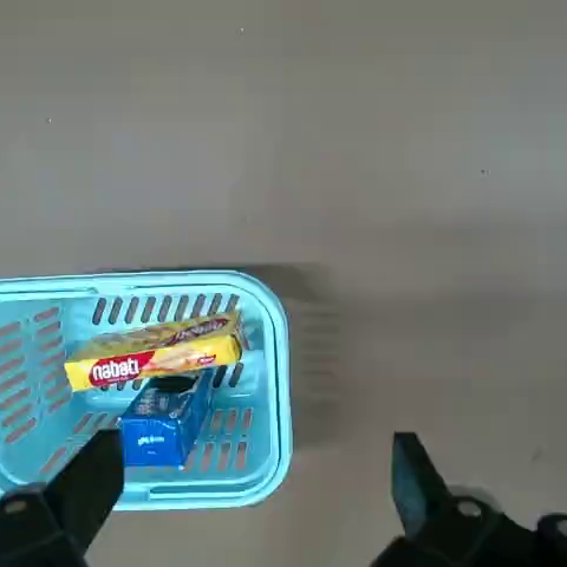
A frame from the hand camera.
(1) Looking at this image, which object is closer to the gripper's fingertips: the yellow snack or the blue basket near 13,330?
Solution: yellow snack
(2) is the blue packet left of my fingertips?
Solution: Yes.
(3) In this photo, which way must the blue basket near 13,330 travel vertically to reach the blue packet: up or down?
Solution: down
